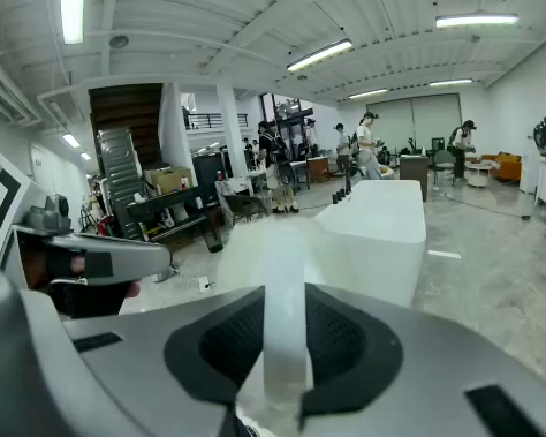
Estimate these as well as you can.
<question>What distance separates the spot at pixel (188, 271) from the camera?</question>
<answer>6.3 ft</answer>
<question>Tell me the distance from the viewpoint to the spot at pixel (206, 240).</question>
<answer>7.1 ft</answer>
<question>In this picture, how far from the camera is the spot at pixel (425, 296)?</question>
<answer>3.1 ft</answer>
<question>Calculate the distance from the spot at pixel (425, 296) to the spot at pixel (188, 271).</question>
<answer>7.5 ft</answer>
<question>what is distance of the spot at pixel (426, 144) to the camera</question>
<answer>13.3 ft</answer>
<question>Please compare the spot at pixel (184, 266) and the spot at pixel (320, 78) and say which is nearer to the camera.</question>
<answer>the spot at pixel (184, 266)</answer>
